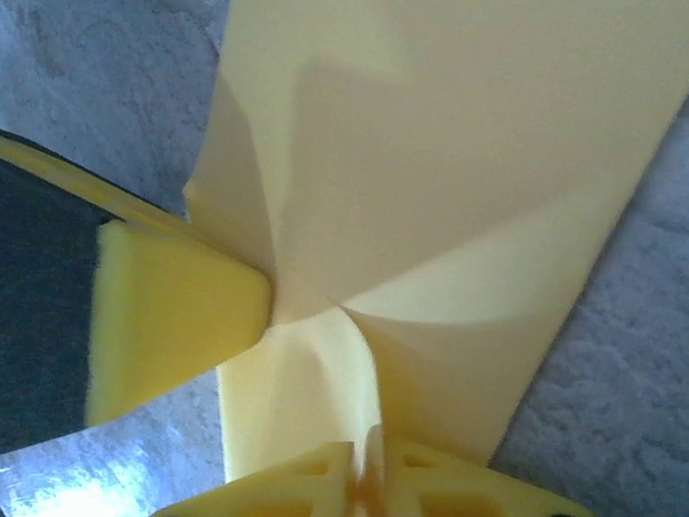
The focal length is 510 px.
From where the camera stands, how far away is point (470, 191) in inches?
3.37

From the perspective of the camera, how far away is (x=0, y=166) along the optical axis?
7.7 cm

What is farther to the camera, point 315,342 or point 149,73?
point 149,73

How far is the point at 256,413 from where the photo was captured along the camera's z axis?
0.113 m

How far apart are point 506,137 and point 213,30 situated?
0.083m

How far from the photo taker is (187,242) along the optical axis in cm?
9.5

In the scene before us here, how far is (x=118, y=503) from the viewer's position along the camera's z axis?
0.150m

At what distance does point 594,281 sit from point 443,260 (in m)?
0.025

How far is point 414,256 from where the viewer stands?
92 millimetres

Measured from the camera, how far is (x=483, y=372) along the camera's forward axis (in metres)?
0.084

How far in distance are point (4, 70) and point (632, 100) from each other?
0.222m

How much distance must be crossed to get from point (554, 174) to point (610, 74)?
1.6 centimetres

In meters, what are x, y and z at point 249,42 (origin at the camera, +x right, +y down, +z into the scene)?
(-0.022, -0.050, 0.118)

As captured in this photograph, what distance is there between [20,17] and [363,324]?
188mm

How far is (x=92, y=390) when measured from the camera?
0.274 ft

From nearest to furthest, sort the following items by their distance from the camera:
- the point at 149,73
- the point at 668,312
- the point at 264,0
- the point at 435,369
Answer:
the point at 668,312
the point at 435,369
the point at 264,0
the point at 149,73

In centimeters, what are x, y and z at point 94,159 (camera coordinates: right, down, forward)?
(-7.8, -3.1, 16.0)

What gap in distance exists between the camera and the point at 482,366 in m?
0.084

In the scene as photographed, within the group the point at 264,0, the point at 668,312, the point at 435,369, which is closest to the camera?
the point at 668,312

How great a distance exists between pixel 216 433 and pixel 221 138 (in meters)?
0.072

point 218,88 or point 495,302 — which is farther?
point 218,88

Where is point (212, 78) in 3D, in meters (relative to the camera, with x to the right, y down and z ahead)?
(-0.033, -0.044, 0.127)

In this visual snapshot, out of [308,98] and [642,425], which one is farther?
[308,98]
